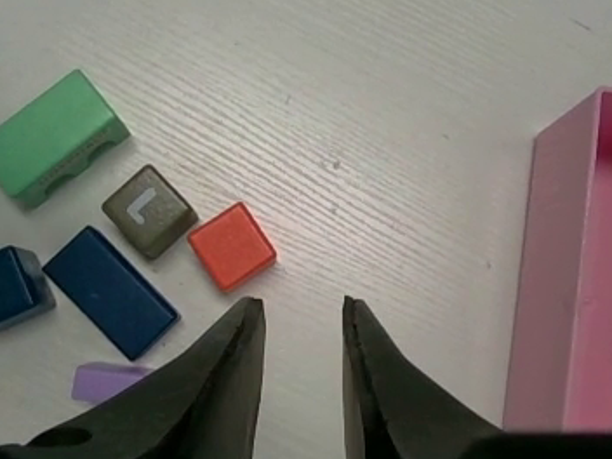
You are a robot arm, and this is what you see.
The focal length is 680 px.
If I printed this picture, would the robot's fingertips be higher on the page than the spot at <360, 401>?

Yes.

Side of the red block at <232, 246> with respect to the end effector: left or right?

From what I can see, left.

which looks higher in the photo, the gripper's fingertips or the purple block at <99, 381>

In the photo, the gripper's fingertips appear higher than the purple block at <99, 381>.

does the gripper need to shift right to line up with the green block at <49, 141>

No

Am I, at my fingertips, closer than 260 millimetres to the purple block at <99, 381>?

Yes

